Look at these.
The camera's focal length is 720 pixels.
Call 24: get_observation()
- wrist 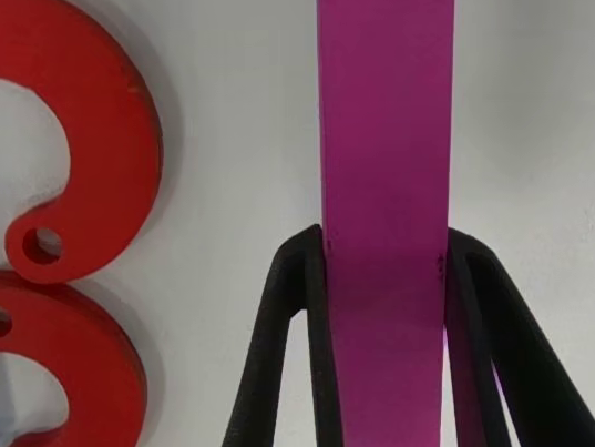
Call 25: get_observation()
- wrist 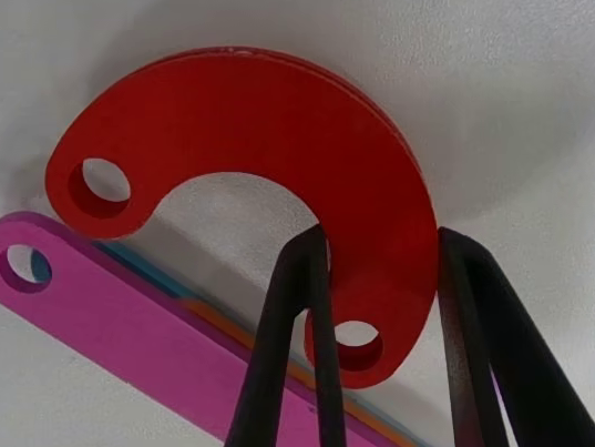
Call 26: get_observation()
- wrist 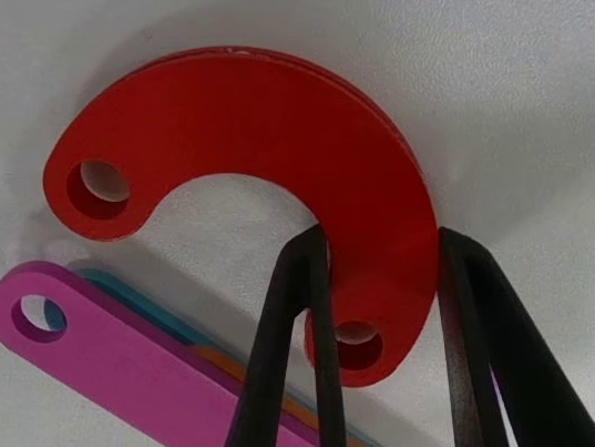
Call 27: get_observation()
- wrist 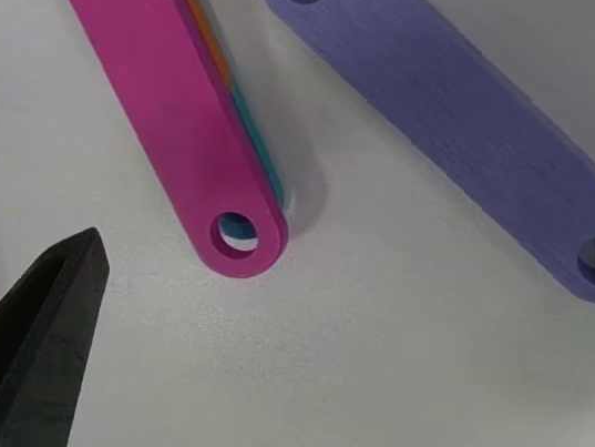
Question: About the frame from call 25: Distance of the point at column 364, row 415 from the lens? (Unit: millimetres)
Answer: around 150 millimetres

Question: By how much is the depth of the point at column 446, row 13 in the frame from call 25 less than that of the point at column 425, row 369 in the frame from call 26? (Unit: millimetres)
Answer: 21 millimetres

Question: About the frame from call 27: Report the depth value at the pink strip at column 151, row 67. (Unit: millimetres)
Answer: around 133 millimetres

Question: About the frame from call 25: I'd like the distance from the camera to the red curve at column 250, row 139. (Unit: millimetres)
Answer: around 112 millimetres

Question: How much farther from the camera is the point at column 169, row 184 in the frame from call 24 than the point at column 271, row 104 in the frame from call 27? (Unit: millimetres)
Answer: 39 millimetres

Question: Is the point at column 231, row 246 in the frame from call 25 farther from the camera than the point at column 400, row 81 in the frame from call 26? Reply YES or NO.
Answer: YES

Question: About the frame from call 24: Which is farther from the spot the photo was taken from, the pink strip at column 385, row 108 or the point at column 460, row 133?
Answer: the point at column 460, row 133

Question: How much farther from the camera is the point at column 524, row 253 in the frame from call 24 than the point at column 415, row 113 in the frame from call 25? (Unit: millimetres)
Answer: 62 millimetres

